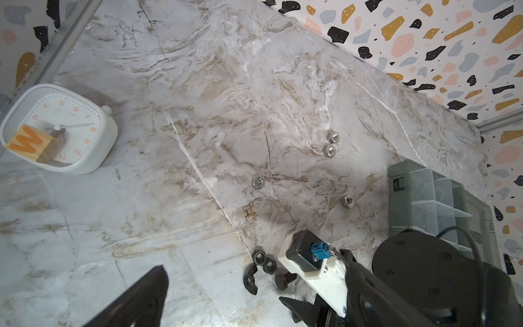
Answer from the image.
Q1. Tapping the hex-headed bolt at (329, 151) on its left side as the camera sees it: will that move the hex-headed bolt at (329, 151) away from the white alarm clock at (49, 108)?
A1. yes

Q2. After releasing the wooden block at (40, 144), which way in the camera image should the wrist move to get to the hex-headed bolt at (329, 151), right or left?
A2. right

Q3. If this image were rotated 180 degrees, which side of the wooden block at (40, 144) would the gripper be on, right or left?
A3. left

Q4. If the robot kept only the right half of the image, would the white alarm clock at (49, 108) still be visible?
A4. no

